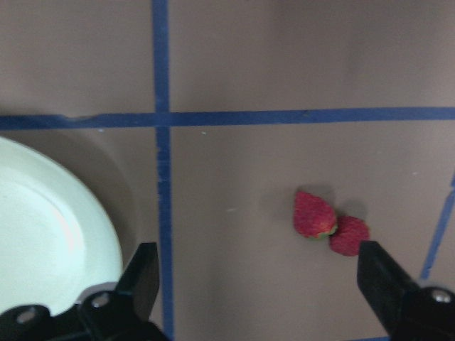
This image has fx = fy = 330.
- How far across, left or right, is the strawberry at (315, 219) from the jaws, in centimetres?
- 4.8 cm right
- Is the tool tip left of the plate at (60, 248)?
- no
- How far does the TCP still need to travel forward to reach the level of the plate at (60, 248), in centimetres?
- about 6.3 cm
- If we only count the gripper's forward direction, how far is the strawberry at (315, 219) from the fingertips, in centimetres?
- about 8.8 cm
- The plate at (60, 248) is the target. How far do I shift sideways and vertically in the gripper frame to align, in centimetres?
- 13.2 cm left, 3.0 cm down
